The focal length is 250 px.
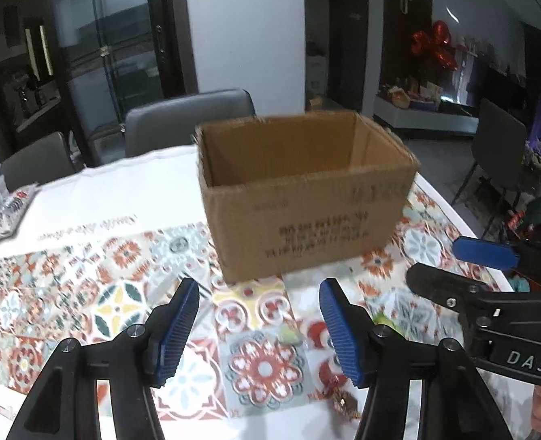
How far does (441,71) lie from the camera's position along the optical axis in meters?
1.870

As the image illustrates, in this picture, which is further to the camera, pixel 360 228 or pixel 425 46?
pixel 425 46

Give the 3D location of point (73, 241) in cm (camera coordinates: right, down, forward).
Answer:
(-37.1, 4.2, 36.0)

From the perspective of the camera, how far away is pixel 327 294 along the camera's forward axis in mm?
102

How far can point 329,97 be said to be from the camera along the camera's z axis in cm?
323.1

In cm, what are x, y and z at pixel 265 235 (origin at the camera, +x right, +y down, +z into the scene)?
(-0.5, 1.6, 24.9)

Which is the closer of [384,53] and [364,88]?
[384,53]

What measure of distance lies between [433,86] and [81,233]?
2.901 metres

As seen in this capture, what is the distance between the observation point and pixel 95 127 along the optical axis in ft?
3.956

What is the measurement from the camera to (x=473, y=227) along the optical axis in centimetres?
131.2

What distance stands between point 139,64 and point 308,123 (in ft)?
4.179

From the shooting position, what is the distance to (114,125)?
124.1 centimetres

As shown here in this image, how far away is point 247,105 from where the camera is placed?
2.032 feet

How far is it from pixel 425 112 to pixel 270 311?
2.501 metres

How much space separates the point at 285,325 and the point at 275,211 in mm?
134

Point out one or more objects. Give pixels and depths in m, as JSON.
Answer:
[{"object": "green packet", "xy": [289, 335], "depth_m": 0.248}, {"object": "open brown cardboard box", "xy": [302, 203], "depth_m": 0.229}, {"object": "candy", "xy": [347, 406], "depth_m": 0.192}]

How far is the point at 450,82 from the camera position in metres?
2.022

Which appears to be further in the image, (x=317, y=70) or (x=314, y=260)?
(x=317, y=70)
